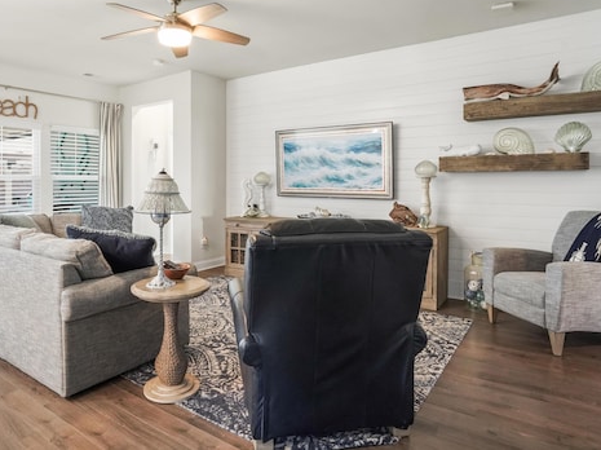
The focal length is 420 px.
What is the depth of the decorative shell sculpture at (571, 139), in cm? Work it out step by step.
Opposite edges: (554, 137), (592, 137)
True span ≈ 32.2 cm
Apparent span = 592 - 554 = 38 px
Distance from the camera = focal length × true span / apparent span = 420 × 32.2 / 38 = 355.9 cm
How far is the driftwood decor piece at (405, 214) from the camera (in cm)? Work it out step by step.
Opposite edges: (390, 210), (418, 223)
True span ≈ 32.3 cm
Apparent span = √((418 - 390)² + (223 - 210)²) = 31 px
Distance from the camera = focal length × true span / apparent span = 420 × 32.3 / 31 = 437.6 cm
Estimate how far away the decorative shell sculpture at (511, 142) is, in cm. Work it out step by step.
Opposite edges: (492, 143), (533, 143)
True span ≈ 37.9 cm
Apparent span = 533 - 492 = 41 px
Distance from the camera = focal length × true span / apparent span = 420 × 37.9 / 41 = 388.2 cm
